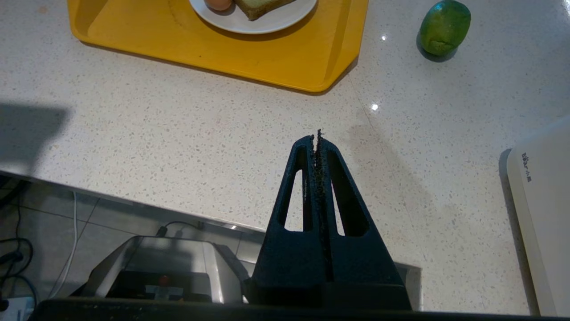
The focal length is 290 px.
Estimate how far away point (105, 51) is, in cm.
40.6
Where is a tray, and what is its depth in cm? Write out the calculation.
Position in the image: (297, 58)
Edges: (101, 46), (360, 46)
Span in the image = 360 − 101 = 259 px
True span ≈ 35.9 cm
Depth = focal length × true span / span in the image = 290 × 35.9 / 259 = 40.2 cm
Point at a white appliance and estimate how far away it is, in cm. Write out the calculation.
Position in the image: (539, 157)
Edges: (538, 133), (538, 302)
Span in the image = 302 − 133 = 169 px
True span ≈ 17.6 cm
Depth = focal length × true span / span in the image = 290 × 17.6 / 169 = 30.2 cm
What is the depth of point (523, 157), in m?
0.314
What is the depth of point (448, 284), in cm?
30.4
